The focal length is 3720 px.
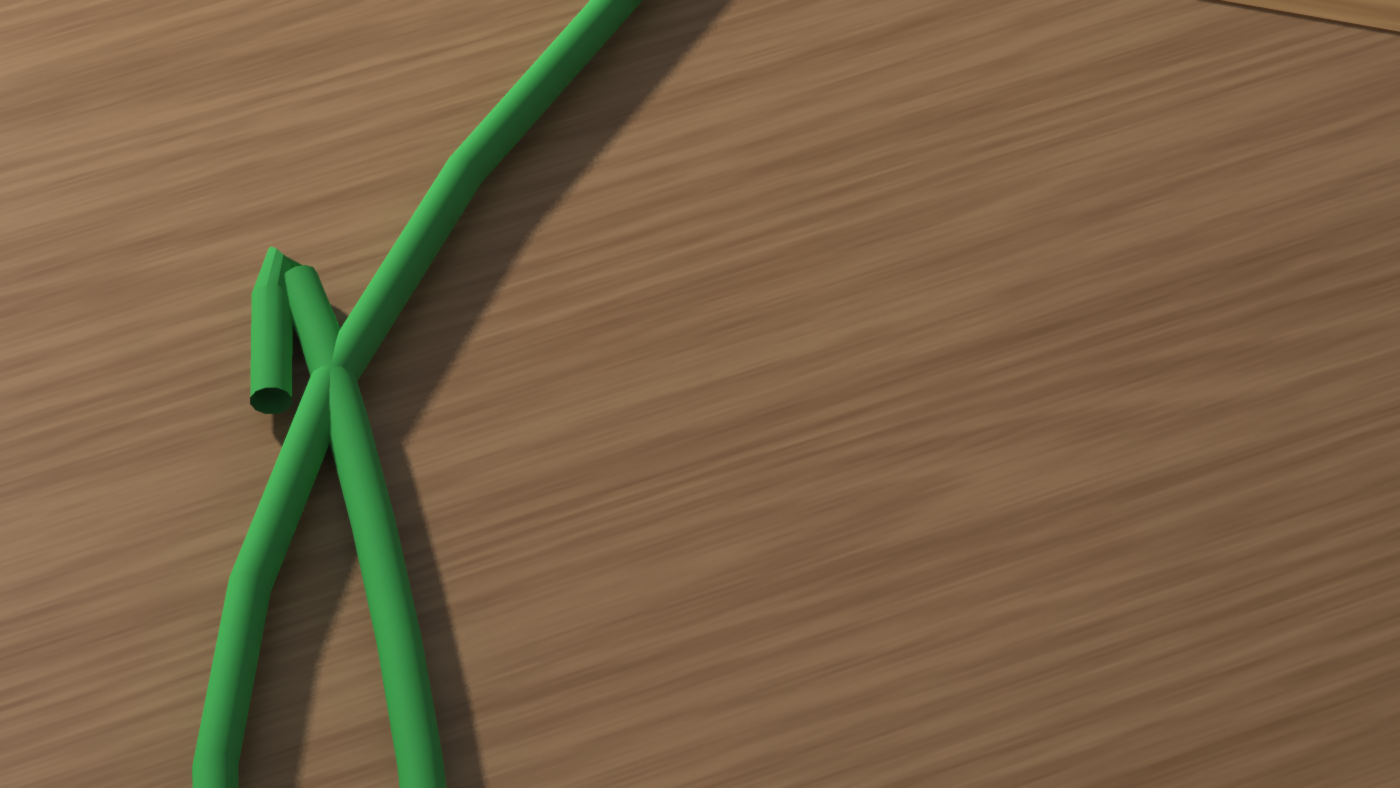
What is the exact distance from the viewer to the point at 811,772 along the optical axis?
461mm

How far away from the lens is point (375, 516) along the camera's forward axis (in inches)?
18.96

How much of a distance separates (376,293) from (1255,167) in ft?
0.409

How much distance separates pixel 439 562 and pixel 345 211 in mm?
65

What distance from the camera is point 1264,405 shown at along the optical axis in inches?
19.48

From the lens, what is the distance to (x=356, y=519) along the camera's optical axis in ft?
1.583

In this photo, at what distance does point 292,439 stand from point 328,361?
1.4cm

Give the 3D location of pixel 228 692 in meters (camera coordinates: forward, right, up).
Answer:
(0.465, -0.059, -0.037)

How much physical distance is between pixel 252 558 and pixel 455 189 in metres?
0.068

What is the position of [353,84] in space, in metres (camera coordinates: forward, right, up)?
(0.540, -0.050, 0.045)

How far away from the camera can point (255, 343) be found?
0.502 m

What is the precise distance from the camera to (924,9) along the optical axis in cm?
54.5

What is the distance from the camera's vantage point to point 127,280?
0.518 metres

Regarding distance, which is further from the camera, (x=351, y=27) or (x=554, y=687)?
(x=351, y=27)

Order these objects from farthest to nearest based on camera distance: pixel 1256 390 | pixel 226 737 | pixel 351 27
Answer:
pixel 351 27 → pixel 1256 390 → pixel 226 737

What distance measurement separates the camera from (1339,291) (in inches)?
19.96

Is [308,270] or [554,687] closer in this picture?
[554,687]

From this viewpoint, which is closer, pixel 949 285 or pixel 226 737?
pixel 226 737

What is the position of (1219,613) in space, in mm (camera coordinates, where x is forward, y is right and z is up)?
(473, 66, -28)

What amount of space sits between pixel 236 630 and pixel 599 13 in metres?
0.118

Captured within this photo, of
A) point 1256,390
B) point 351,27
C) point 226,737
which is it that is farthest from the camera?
point 351,27

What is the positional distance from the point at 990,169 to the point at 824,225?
0.026 m

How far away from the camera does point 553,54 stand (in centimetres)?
53.4
